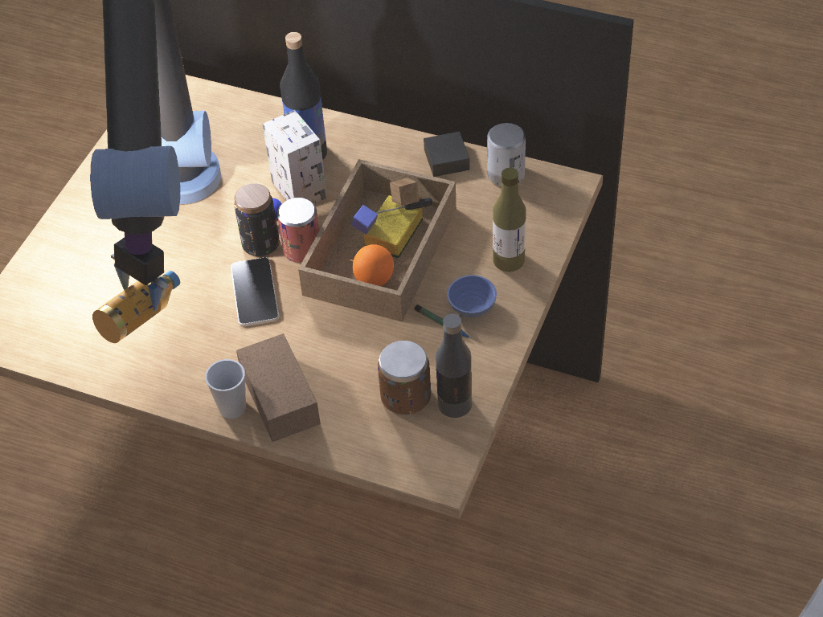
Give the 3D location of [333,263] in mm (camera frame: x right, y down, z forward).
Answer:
(-149, -85, 2818)

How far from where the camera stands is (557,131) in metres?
3.018

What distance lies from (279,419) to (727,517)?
4.175 ft

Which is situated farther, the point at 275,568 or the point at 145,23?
the point at 275,568

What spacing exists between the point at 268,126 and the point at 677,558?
1.323m

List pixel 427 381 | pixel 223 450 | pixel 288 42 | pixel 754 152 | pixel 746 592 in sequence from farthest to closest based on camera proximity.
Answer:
pixel 754 152, pixel 223 450, pixel 746 592, pixel 288 42, pixel 427 381

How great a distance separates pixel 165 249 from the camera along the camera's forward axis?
112.76 inches

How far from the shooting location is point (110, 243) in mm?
2881

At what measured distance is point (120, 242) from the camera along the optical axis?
2.397m

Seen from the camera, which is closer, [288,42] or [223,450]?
[288,42]

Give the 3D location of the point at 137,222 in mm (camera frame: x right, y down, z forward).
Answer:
(-424, -134, 2303)

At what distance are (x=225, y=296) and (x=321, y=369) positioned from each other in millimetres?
256

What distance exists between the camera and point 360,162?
288.6 centimetres

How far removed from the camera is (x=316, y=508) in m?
3.402

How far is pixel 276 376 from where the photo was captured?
2575mm

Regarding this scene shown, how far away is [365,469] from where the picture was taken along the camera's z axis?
252.2 cm

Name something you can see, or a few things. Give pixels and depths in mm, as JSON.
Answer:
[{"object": "cup", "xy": [227, 387], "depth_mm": 2610}, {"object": "cube", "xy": [404, 191], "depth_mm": 2814}]

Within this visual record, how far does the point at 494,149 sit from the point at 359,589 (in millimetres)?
1047
